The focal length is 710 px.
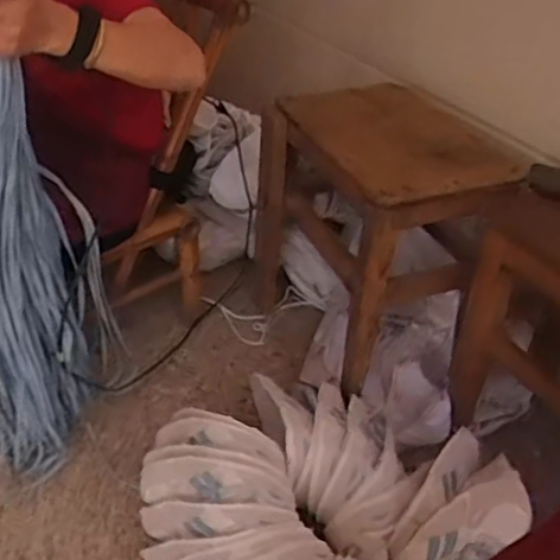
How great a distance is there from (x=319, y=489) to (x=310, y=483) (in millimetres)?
15

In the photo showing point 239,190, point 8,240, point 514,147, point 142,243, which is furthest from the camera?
point 239,190

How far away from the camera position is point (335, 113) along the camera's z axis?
3.560ft

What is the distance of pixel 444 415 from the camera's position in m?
1.079

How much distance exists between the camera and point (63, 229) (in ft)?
3.217

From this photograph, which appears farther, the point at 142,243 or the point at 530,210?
the point at 142,243

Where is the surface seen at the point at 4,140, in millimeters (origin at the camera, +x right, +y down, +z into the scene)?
(-302, -152, 752)

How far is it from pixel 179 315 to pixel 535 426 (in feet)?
2.068

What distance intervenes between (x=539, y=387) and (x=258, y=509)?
37.4 centimetres

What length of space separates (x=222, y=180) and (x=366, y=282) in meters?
0.402

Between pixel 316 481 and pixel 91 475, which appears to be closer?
pixel 316 481

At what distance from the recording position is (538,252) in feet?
2.787

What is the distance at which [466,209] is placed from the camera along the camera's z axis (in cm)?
92.7

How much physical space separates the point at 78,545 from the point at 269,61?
925 mm

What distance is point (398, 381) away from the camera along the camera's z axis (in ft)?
3.835

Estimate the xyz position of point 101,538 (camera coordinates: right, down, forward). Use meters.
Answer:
(-0.247, 0.355, 0.986)

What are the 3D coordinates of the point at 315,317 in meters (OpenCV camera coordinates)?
(0.064, 0.069, 1.335)

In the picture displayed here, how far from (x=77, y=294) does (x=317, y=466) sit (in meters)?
0.441

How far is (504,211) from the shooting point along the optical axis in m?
0.902

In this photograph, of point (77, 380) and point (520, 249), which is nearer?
point (520, 249)

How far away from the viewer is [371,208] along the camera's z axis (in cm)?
91.5

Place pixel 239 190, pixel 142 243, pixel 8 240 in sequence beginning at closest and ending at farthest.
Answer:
pixel 8 240
pixel 142 243
pixel 239 190

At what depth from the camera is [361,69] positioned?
1.359 meters
